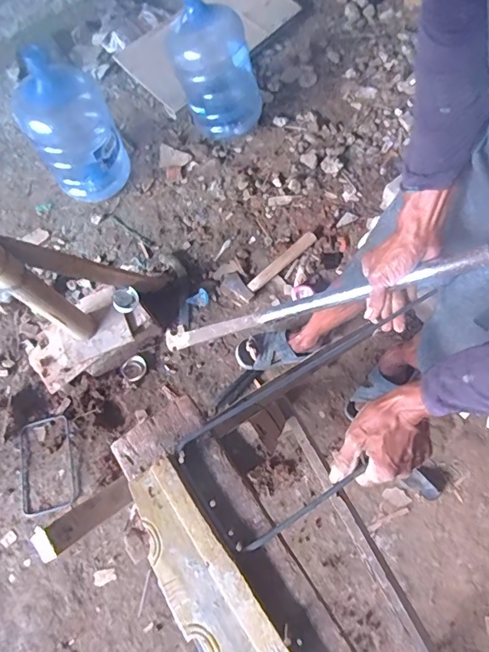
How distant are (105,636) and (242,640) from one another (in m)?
0.90

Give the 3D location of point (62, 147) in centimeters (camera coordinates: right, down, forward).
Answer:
(-60.9, -59.9, 148.8)

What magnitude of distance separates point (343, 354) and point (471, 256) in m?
0.89

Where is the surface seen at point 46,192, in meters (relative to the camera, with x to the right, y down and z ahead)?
(-0.795, -0.536, 1.783)

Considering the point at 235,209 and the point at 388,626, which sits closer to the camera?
the point at 388,626

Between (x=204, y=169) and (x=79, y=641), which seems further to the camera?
(x=204, y=169)

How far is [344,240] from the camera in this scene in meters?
1.60

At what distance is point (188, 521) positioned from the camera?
1.609 feet

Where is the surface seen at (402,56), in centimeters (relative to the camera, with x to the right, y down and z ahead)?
(72.4, -123.0, 200.6)

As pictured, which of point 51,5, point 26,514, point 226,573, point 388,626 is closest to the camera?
point 226,573

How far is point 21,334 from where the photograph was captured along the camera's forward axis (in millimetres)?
1484

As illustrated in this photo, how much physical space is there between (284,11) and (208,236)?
135.0 cm

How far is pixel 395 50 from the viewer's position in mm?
2044

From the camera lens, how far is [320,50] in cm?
215.3

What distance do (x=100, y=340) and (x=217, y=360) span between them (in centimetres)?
37.2

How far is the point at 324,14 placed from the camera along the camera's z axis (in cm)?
222.2

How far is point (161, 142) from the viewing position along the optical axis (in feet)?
6.03

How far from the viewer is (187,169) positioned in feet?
5.82

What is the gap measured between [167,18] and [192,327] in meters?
1.65

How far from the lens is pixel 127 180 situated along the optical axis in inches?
69.11

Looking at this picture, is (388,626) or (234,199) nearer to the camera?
(388,626)

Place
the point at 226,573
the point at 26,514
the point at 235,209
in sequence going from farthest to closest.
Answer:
the point at 235,209 → the point at 26,514 → the point at 226,573

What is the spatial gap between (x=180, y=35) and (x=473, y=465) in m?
1.67
